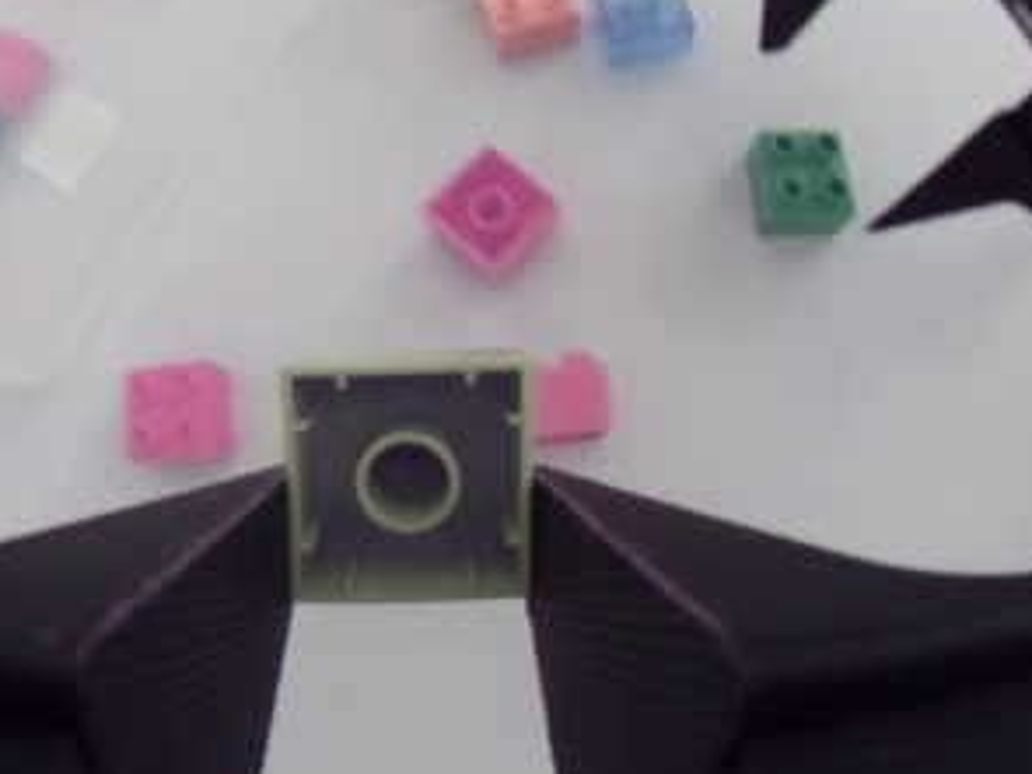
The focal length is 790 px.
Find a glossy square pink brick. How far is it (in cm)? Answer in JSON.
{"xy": [491, 211], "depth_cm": 25.3}
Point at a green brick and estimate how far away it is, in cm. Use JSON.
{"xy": [795, 162], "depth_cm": 23.7}
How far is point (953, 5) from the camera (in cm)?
26.3
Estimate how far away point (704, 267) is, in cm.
25.1
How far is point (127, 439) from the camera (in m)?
0.244
